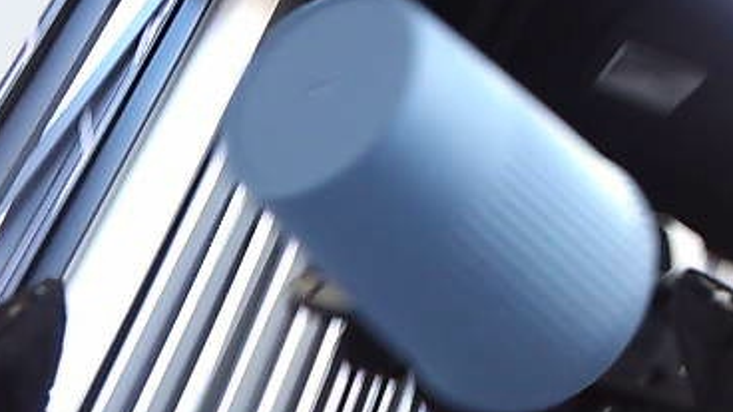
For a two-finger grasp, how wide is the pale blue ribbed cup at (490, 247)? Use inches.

2.5 inches

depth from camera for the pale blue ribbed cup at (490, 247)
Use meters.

0.195 meters

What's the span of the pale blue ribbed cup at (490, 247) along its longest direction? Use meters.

0.113 meters

